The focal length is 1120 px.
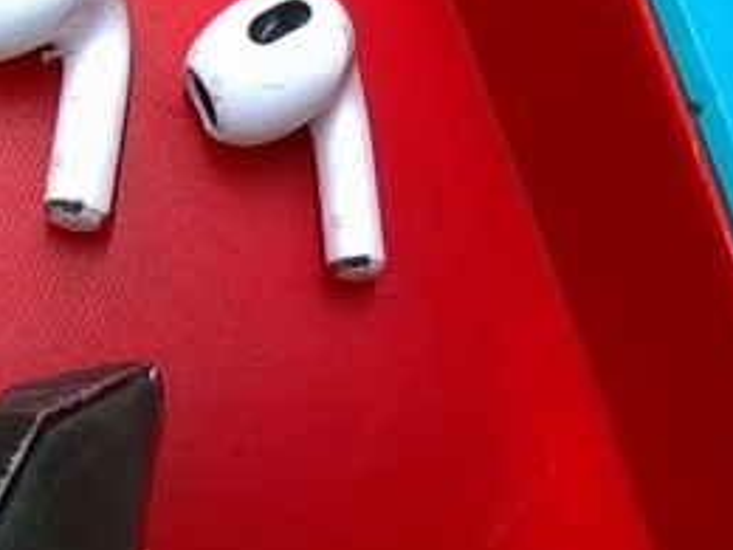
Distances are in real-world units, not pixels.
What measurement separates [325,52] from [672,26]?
3.3 centimetres

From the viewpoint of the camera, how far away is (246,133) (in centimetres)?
11.2

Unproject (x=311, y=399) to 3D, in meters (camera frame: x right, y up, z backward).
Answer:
(-0.006, -0.013, -0.116)

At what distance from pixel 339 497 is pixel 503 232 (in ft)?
0.117

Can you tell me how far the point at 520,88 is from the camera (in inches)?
4.89

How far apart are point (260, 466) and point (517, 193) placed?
0.142 feet

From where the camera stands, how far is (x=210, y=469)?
11.1 centimetres

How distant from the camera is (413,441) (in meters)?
0.118

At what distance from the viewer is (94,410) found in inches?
3.30

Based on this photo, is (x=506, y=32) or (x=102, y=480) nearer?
(x=102, y=480)

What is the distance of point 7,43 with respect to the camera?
105mm

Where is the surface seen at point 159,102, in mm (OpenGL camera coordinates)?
(-21, 18, -117)

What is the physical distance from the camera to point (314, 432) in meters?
0.115

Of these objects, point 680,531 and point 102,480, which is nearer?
point 102,480

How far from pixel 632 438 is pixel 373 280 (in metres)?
0.034

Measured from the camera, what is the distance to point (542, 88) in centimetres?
12.0

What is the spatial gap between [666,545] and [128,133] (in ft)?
0.241

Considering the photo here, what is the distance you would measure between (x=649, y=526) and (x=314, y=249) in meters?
0.049

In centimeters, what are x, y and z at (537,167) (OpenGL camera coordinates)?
(1.9, 1.2, -12.5)

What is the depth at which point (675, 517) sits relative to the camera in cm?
12.0
